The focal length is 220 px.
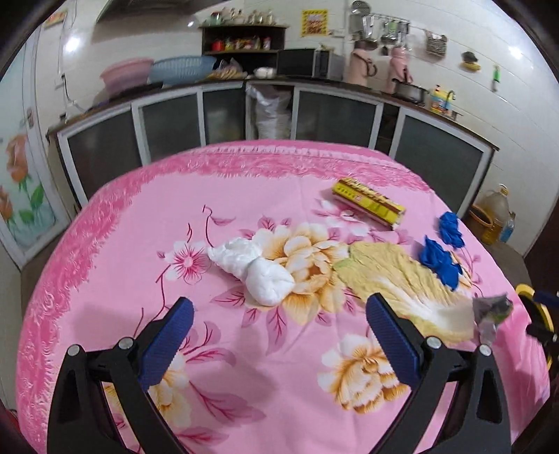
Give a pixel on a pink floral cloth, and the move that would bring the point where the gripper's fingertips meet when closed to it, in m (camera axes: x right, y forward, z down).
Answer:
(115, 251), offset (-0.220, 0.096, -0.016)

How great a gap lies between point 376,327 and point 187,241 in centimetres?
23.8

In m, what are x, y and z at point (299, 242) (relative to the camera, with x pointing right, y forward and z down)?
(0.025, 0.270, 0.006)

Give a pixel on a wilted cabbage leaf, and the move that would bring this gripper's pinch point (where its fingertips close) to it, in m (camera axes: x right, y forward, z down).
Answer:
(395, 276), offset (0.145, 0.107, 0.014)

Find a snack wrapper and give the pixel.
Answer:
(493, 313)

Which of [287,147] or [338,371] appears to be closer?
[338,371]

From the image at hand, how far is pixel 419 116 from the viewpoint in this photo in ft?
2.86

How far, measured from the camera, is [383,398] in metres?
0.13

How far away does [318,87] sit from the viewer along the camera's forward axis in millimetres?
1126

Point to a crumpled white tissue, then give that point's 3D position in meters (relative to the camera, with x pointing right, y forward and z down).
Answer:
(252,265), at (-0.026, 0.199, 0.026)

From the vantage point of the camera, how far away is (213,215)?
0.30 m

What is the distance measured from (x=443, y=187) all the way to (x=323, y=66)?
1166mm

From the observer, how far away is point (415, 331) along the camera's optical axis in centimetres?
7.2

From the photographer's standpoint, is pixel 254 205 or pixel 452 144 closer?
pixel 254 205

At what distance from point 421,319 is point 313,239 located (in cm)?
16.8

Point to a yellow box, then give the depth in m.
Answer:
(369, 201), 0.309 m

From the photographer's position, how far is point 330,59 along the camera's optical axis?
112.0 cm

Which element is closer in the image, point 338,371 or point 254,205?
point 338,371

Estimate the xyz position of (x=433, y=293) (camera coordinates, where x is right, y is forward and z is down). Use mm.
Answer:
(198, 219, 72)

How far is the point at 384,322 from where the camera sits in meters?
0.09

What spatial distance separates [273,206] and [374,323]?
25.2cm

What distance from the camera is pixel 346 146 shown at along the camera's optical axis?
60.1cm
